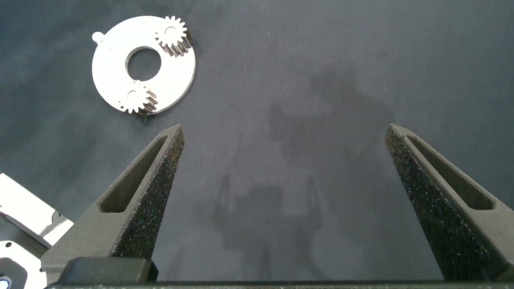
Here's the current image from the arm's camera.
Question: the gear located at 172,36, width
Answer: about 4.0 centimetres

